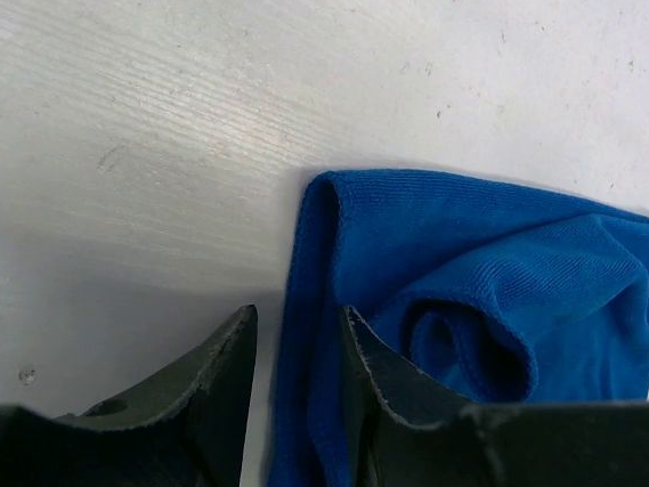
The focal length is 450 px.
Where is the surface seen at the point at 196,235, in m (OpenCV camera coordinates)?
(-0.039, -0.002, 0.135)

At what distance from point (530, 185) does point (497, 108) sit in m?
0.049

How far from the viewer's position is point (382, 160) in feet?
0.551

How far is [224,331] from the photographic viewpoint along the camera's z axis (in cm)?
11.7

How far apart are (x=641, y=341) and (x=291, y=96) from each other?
287mm

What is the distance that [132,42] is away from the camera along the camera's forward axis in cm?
11.4

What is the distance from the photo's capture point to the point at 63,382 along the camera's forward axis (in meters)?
0.123

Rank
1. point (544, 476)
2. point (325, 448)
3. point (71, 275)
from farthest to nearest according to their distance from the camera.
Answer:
point (325, 448) > point (71, 275) > point (544, 476)

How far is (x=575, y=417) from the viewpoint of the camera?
33 mm

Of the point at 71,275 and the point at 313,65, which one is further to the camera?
the point at 313,65

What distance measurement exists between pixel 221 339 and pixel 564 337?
212mm

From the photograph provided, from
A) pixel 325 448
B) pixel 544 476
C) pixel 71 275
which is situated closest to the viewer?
pixel 544 476

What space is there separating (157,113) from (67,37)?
0.087 feet

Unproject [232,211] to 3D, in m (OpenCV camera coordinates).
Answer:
(-0.029, -0.010, 0.139)

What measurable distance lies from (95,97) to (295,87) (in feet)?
0.194

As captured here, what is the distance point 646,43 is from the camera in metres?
0.257

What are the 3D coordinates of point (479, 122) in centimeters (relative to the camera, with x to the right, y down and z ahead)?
(6.8, -5.3, 19.3)

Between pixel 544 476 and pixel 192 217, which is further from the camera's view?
pixel 192 217

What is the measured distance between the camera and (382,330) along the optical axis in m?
0.168

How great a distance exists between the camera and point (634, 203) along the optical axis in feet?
0.972

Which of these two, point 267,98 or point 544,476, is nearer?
point 544,476

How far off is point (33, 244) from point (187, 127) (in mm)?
50

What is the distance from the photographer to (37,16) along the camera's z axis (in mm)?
102
